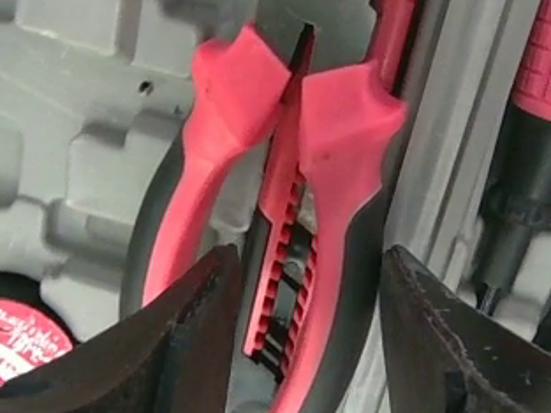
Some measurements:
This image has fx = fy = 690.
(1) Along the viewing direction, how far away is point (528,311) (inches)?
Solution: approx. 6.3 inches
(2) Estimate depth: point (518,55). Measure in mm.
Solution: approx. 128 millimetres
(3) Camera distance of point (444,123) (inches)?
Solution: approx. 5.2 inches
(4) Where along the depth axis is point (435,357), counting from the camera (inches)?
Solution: approx. 3.4 inches
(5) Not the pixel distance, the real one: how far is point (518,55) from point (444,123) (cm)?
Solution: approx. 1.9 centimetres
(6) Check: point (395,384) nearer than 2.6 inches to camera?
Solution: no
